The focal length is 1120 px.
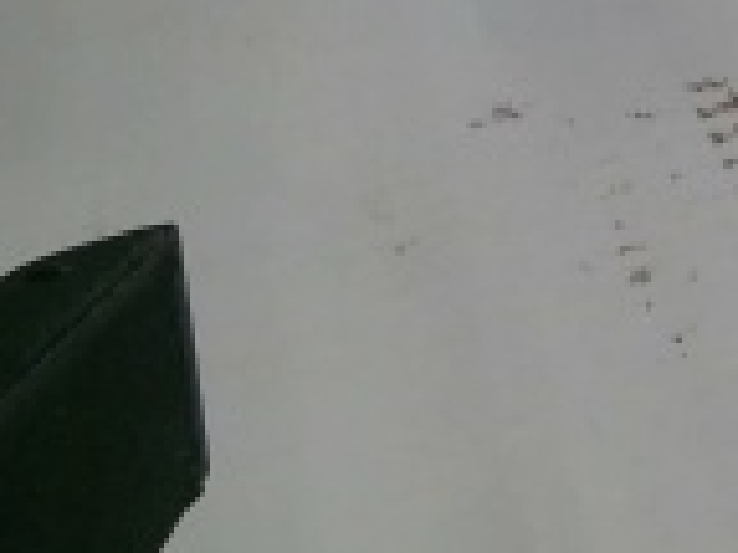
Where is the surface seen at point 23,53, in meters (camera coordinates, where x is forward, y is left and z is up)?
(0.389, 0.107, 0.073)

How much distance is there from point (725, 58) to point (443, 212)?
11.3cm

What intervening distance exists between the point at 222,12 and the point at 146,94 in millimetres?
42

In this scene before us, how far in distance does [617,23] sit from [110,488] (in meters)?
0.319

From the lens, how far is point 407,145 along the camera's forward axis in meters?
0.348

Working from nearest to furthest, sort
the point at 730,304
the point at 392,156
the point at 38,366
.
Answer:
the point at 38,366 → the point at 730,304 → the point at 392,156

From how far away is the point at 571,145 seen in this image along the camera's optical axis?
341mm

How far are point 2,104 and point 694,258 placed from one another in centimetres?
21.8

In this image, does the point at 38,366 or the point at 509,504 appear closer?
the point at 38,366

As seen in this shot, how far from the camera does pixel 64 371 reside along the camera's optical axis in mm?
80

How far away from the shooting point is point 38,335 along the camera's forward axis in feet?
0.267

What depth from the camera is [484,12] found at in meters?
0.380

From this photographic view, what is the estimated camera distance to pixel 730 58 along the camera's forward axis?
0.356 meters

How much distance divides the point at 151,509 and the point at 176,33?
1.037ft

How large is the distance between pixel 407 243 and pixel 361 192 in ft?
0.079

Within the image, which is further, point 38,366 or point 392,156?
point 392,156

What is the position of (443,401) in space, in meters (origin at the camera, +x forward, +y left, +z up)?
(0.296, -0.020, -0.032)

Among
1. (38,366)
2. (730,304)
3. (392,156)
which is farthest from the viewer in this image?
(392,156)

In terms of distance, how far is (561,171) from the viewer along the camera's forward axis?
33.5 centimetres

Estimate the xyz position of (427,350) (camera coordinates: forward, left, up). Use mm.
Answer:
(305, -17, -20)

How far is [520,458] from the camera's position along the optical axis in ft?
0.931

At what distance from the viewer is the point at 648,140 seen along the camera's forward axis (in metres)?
0.339
